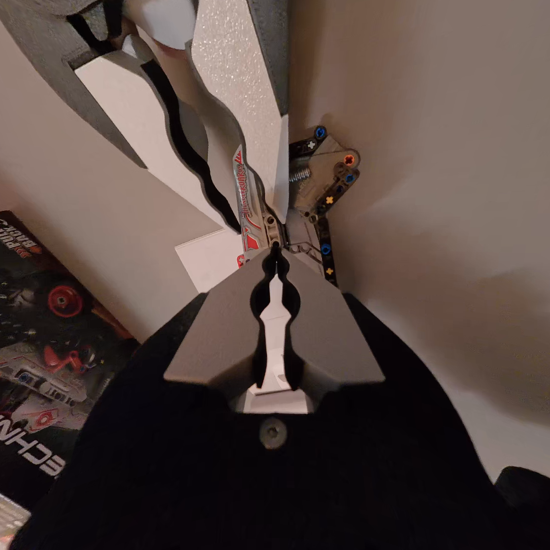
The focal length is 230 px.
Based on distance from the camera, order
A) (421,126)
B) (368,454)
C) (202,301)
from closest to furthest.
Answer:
(368,454) → (202,301) → (421,126)

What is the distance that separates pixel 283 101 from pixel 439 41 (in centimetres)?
12.6

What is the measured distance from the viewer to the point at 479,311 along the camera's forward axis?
7.98 inches

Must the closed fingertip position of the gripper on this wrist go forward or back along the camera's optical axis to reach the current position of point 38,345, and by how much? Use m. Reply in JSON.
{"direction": "forward", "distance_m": 0.043}

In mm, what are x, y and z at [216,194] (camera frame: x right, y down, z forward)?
(-35, -48, 139)

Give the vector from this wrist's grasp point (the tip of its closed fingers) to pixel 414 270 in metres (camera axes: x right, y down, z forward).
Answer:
(0.119, 0.010, 0.043)

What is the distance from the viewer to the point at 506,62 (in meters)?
0.14

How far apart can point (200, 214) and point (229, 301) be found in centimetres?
13.5

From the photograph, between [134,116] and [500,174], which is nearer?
[134,116]

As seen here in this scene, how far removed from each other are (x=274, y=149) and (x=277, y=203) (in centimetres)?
3.1

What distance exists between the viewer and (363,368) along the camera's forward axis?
0.222 ft

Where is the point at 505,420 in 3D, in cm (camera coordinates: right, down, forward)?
(24.6, 15.6, 24.6)

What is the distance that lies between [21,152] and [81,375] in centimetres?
20.3

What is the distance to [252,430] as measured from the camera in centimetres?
5.0

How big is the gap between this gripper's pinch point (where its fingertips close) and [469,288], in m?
0.17

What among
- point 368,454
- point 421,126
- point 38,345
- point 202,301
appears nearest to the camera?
point 368,454

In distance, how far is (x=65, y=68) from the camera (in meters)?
0.09

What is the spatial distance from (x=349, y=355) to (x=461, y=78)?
18.9 centimetres

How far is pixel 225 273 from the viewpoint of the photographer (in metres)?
0.22

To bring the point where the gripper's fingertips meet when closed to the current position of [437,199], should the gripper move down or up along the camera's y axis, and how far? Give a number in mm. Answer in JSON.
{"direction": "up", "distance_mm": 42}

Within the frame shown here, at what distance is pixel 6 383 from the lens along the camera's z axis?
171 mm

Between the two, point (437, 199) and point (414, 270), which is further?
point (414, 270)

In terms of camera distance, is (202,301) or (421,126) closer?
(202,301)

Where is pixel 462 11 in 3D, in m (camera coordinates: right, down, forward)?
(0.108, -0.151, 0.133)

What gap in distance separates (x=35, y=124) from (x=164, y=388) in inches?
10.23

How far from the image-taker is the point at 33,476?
0.16 meters

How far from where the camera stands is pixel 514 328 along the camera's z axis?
204mm
